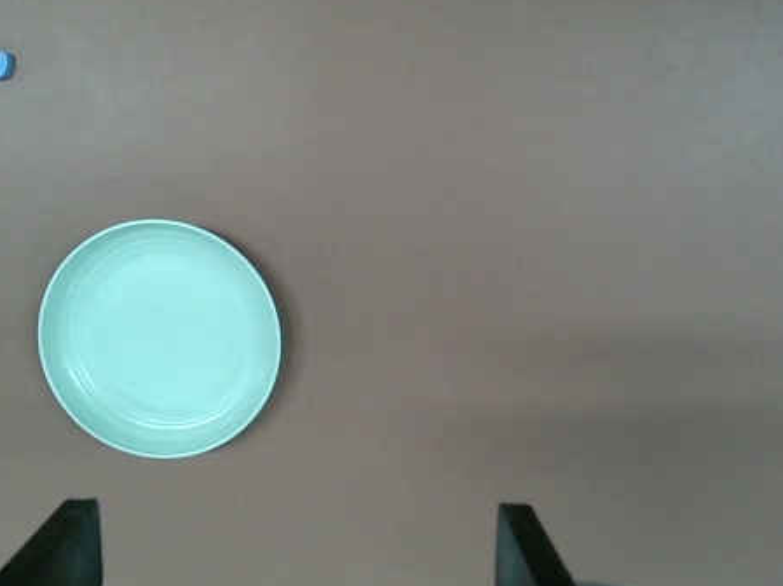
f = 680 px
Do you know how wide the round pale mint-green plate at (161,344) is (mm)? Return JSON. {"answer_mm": 197}
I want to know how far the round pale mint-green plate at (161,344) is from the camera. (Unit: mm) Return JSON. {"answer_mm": 569}
